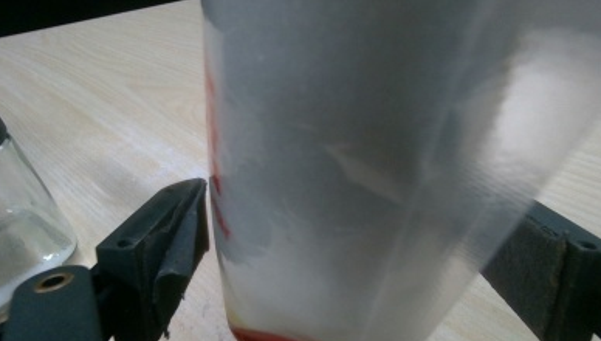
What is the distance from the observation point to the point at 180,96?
30.3cm

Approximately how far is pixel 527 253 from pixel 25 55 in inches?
21.17

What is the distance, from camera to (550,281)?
0.217ft

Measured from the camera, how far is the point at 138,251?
0.063 m

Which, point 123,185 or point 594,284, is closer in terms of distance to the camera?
point 594,284

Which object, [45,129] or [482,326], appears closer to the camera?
[482,326]

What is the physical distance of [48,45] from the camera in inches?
17.16

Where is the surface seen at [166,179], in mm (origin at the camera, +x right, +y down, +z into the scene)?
(-85, 5, 214)

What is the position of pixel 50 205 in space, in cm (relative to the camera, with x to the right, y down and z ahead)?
(-11.2, 1.6, 15.0)

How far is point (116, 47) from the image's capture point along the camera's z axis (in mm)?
416

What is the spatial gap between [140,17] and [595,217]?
0.585 meters

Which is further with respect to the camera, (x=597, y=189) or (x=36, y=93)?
(x=36, y=93)

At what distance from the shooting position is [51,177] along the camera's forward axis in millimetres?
221

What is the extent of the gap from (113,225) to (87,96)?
0.188 m

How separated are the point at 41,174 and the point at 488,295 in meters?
0.272

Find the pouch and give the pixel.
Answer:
(378, 157)

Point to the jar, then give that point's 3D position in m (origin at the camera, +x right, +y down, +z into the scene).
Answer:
(11, 203), at (-0.114, 0.013, 0.132)

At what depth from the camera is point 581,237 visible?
0.212 feet

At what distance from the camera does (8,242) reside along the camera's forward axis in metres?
0.139
